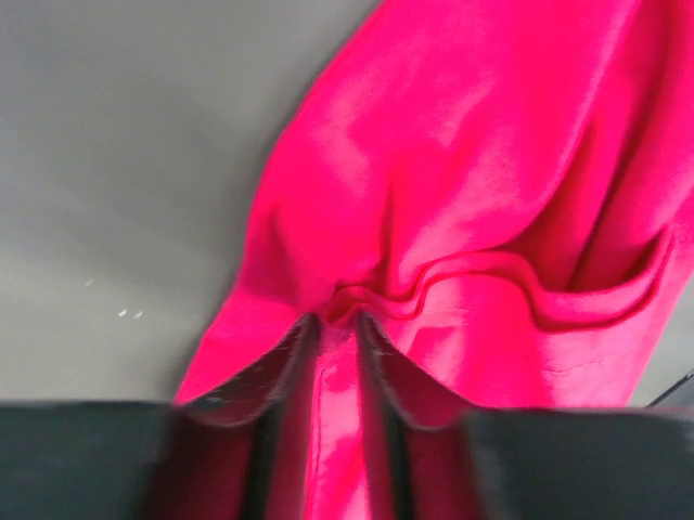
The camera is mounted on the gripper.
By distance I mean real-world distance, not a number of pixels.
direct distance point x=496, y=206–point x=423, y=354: 6.1 centimeters
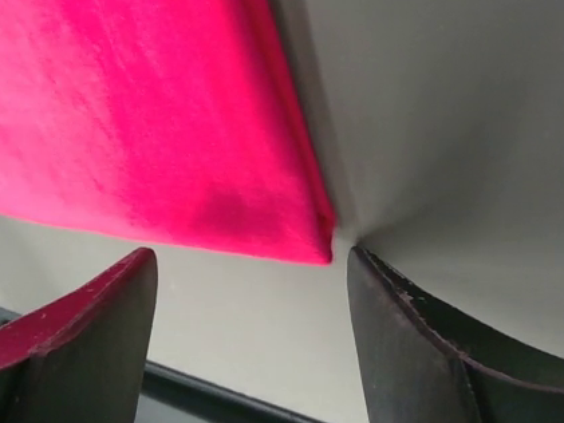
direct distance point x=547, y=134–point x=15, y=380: 10.0 centimeters
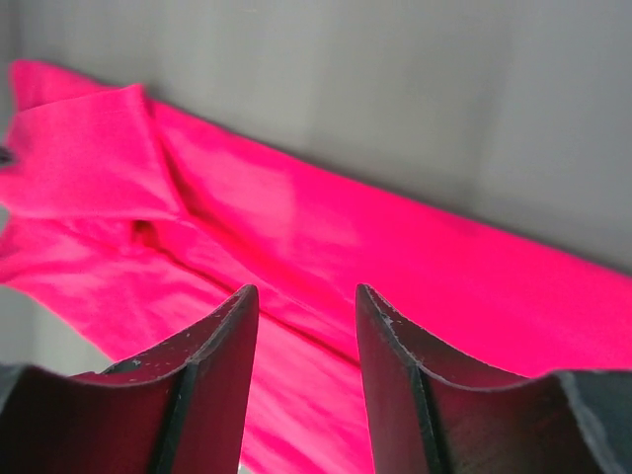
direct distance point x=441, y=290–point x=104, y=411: 18.0 centimeters
